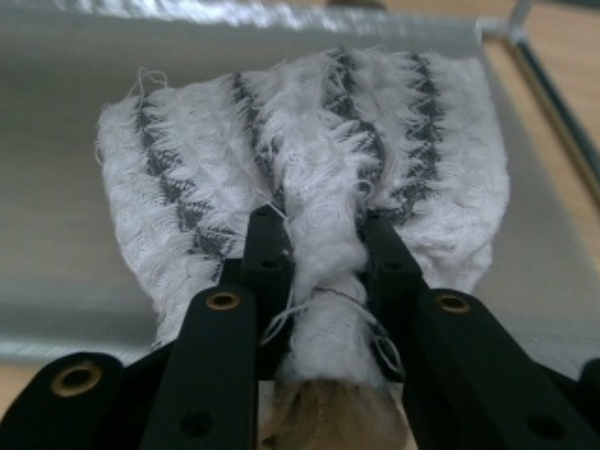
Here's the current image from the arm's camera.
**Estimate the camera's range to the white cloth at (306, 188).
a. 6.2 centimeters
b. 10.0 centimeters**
b.

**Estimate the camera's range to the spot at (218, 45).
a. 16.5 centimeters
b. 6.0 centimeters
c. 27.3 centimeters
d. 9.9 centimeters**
c.

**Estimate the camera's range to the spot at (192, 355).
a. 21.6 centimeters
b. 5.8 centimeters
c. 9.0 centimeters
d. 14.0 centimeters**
b.

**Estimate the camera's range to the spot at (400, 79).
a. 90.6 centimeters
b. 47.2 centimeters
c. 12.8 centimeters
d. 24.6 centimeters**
c.

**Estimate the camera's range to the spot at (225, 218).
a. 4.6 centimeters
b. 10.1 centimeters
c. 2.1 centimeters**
b.

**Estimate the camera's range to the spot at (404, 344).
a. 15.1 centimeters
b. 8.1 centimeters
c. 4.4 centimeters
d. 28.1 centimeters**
b.

